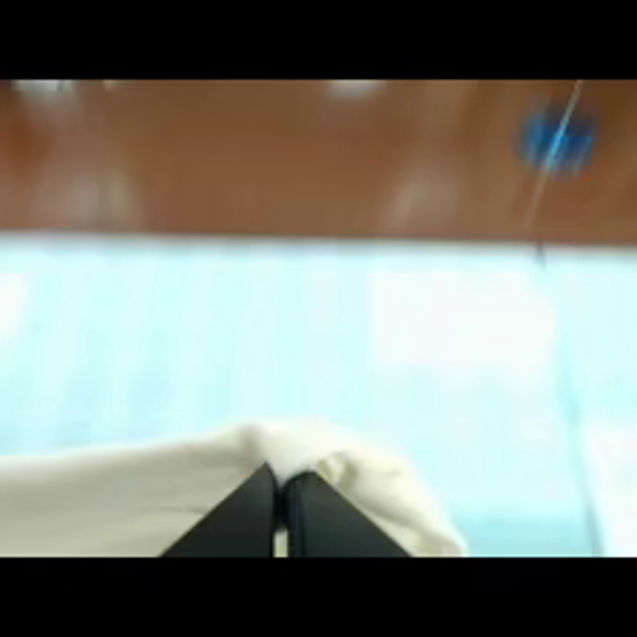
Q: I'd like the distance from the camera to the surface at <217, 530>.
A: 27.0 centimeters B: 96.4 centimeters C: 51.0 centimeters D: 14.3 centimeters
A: D
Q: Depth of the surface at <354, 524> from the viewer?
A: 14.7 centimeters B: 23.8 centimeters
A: A
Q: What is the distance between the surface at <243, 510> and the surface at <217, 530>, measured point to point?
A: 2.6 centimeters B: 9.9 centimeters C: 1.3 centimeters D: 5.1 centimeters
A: C
